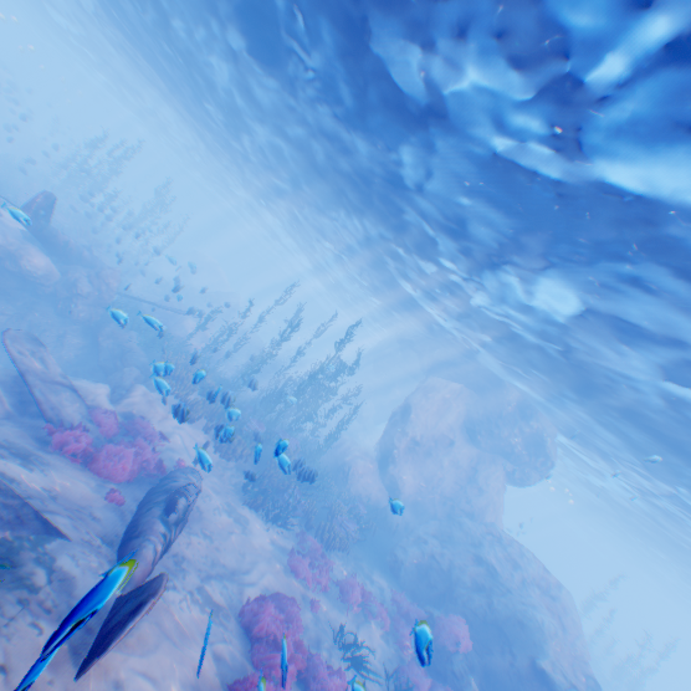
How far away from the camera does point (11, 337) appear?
34.8 feet

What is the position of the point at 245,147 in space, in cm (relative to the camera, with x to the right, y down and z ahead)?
(-653, -1286, 2543)

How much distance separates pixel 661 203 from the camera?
774 centimetres

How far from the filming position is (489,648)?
597 inches

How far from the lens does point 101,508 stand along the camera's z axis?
8547mm

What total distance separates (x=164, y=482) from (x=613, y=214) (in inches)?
520

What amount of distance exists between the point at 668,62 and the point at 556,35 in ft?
5.67

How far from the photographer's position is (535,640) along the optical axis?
49.3ft

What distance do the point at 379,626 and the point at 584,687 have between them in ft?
31.6

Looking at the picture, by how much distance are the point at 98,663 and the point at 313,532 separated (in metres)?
13.5

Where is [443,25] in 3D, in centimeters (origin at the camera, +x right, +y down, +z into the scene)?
(192, -635, 787)

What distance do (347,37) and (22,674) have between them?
13028 mm

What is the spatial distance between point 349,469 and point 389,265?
40.0ft

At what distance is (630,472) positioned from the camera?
23.4 m

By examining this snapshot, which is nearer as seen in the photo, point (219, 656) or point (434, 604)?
point (219, 656)

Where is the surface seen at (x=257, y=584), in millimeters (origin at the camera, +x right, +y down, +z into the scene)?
(-2599, 7031, 11714)

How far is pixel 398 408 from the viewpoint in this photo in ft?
86.3

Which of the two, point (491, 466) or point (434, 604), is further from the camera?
point (491, 466)

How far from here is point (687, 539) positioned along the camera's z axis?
86.9 feet

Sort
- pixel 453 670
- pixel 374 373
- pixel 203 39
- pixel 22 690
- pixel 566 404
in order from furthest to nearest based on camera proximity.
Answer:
1. pixel 374 373
2. pixel 566 404
3. pixel 203 39
4. pixel 453 670
5. pixel 22 690

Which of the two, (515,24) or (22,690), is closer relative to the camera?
(22,690)

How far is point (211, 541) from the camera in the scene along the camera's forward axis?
1173cm

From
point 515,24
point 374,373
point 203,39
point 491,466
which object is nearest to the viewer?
point 515,24
